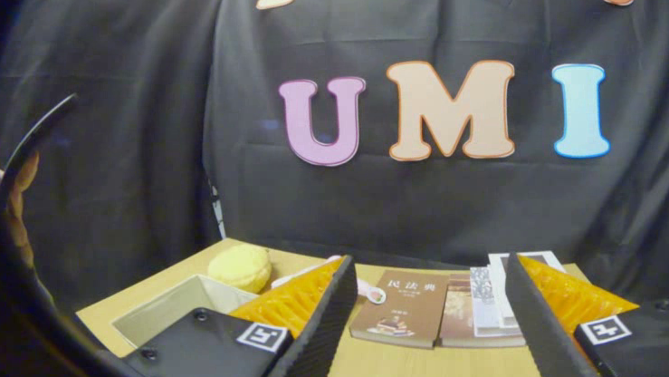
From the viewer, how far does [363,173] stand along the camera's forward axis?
0.932 m

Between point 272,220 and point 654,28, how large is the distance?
157.2 cm

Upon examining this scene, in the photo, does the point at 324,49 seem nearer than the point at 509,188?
No

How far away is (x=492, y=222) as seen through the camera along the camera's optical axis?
2.615ft

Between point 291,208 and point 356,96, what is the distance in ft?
1.629

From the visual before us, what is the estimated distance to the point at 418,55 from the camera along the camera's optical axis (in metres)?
0.775

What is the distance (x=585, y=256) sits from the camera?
0.664m

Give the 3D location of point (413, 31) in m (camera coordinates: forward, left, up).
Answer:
(0.762, -0.210, 0.545)

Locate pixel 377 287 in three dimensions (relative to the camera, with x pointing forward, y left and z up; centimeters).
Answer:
(67.2, -8.4, -27.2)

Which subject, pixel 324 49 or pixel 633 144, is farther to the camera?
pixel 324 49

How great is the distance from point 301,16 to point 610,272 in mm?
1463

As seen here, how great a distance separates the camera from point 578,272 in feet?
2.085

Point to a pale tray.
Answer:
(164,312)

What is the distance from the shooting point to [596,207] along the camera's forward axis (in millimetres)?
619

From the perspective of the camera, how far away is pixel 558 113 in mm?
633

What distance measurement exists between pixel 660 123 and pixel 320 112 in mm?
1117

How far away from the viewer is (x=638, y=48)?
436 mm
